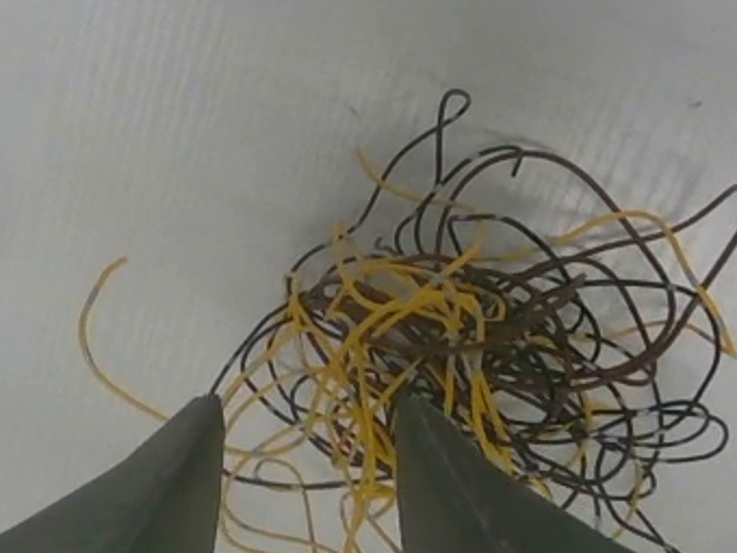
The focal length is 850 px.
Does the surface at (274, 443) or the surface at (178, 510) sit farther from the camera? surface at (274, 443)
Find the depth of the surface at (605, 85). I need it in metres. Just the number. 0.271
Distance of the surface at (83, 126) from the lens? I need it in metres. Just the number. 0.284
